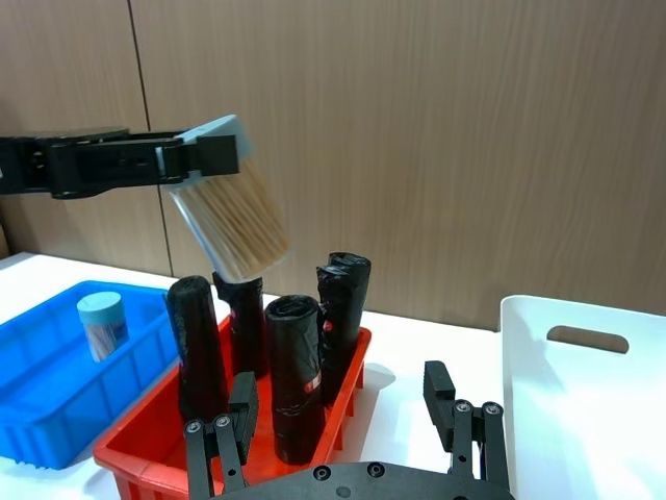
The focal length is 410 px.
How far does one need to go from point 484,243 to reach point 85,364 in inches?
21.64

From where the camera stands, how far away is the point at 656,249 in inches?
19.61

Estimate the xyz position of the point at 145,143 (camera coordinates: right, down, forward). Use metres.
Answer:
(-0.076, -0.044, 0.166)

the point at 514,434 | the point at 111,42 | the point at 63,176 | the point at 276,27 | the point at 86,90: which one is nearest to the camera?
the point at 63,176

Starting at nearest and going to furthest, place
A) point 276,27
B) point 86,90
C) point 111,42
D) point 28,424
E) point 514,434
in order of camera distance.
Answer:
point 28,424 → point 514,434 → point 276,27 → point 111,42 → point 86,90

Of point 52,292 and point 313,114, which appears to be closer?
point 313,114

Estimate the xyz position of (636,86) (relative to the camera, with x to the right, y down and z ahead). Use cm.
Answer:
(33.5, -18.0, 44.6)

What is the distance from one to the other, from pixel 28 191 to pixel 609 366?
0.538m

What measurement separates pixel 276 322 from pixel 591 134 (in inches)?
16.76

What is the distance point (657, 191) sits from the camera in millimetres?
475

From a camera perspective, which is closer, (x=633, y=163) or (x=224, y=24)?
(x=633, y=163)

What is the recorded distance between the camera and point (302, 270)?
67.1cm

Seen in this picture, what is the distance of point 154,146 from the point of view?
0.546ft

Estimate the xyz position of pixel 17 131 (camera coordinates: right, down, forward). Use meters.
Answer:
(-0.585, -0.221, 0.756)

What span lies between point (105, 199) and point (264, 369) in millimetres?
481

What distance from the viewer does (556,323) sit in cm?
45.1

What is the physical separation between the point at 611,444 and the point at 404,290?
308 millimetres

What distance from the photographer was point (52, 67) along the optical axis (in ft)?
2.235

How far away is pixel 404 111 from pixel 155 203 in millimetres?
453

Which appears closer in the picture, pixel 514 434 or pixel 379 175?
pixel 514 434

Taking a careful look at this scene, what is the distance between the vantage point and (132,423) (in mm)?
343

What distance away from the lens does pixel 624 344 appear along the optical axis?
1.774ft

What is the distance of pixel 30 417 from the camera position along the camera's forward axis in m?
0.344
